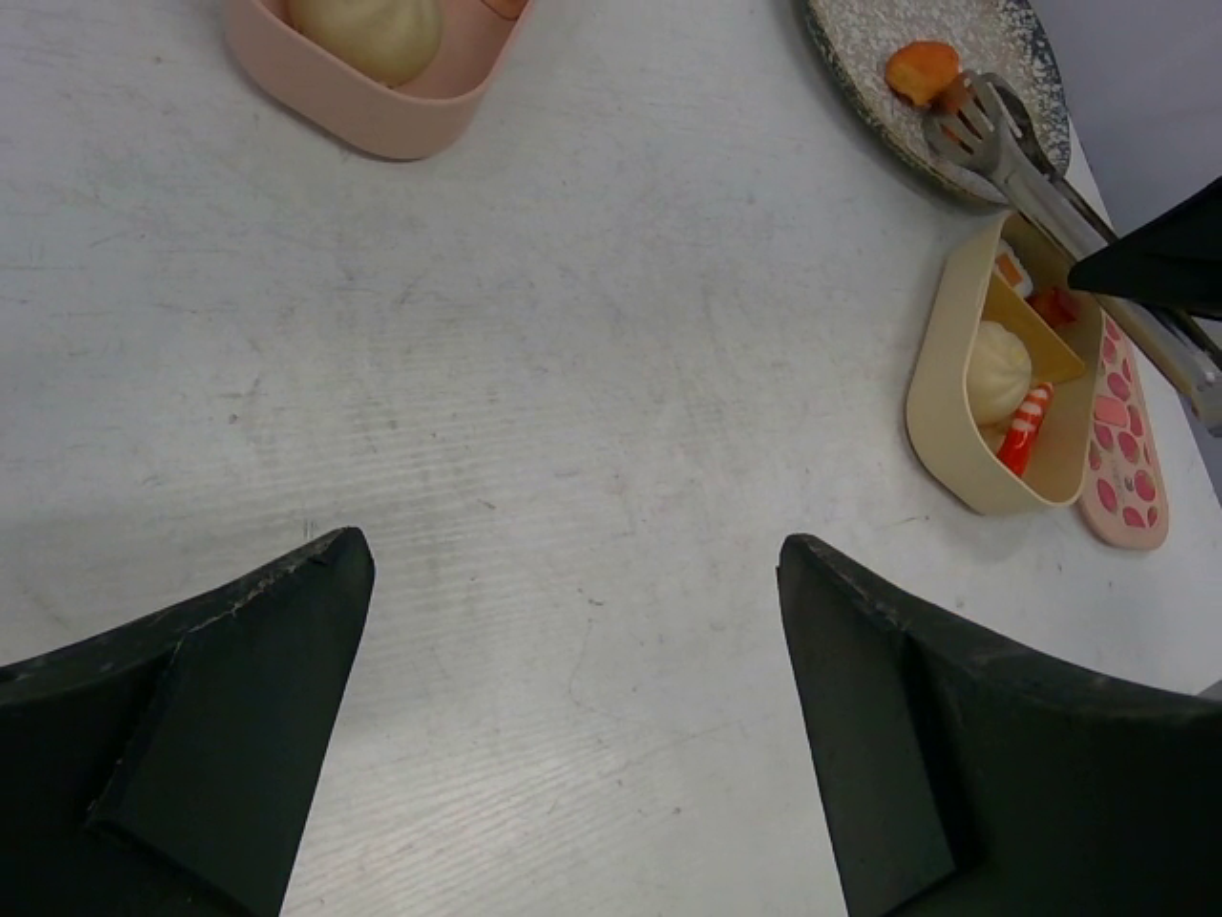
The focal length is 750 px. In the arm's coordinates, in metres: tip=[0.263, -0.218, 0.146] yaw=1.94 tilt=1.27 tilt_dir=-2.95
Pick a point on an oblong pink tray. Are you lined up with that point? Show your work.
Oblong pink tray: at (405, 123)
Where the gripper would land if it went straight down: (391, 625)
Gap right in the picture ≈ -0.022 m
Gap up in the picture ≈ 0.180 m
Picture right, in the arm's axes = (cos(yaw), sin(yaw)) = (cos(1.94), sin(1.94)) = (-0.361, 0.933)
Picture up, in the arm's axes = (-sin(yaw), cos(yaw)) = (-0.933, -0.361)
Move = gap right × picture right + gap up × picture up = -0.022 × (-0.361, 0.933) + 0.180 × (-0.933, -0.361) = (-0.160, -0.086) m
Goal = tip + move = (0.263, -0.218) + (-0.160, -0.086) = (0.103, -0.304) m
Length of the move = √((-0.160)² + (-0.086)²) = 0.182 m
Lined up (within 0.02 m)? 0.182 ≥ 0.02, so no
